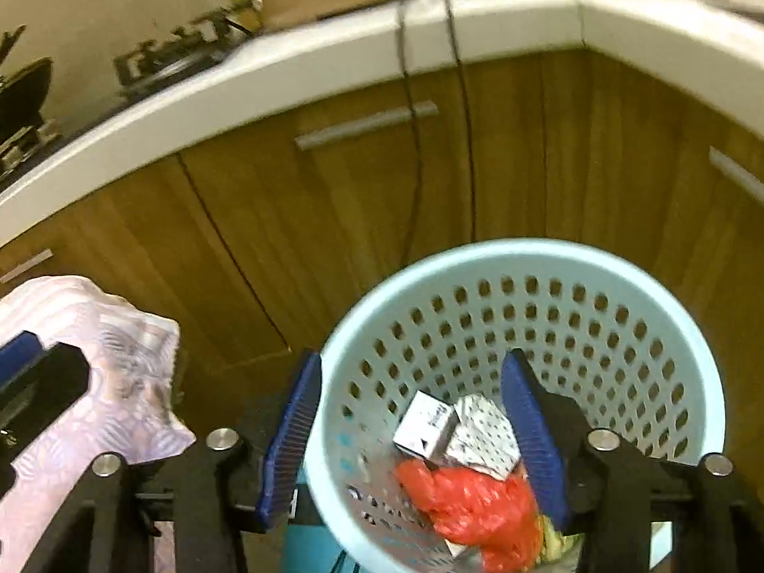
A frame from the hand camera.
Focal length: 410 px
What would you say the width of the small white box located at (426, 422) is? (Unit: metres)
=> Around 0.047 m, I'd say.
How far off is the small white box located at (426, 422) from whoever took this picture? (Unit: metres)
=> About 0.344 m from the camera.
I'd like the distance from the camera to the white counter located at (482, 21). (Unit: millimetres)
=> About 338 mm.
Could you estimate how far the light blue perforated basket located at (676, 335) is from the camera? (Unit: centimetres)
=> It's roughly 23.9 cm from the lens.
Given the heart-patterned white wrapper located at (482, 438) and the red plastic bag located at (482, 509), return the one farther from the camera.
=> It's the heart-patterned white wrapper.
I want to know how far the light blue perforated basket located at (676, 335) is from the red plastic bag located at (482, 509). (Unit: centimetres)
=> approx 20.0 cm
